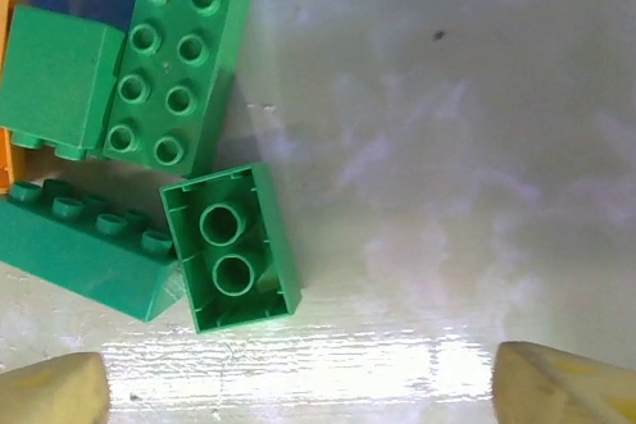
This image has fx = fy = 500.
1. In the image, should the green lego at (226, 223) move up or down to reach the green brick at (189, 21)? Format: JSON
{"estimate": "up"}
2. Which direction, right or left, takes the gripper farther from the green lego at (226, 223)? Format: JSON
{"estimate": "right"}
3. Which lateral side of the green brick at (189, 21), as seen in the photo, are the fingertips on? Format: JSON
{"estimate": "right"}
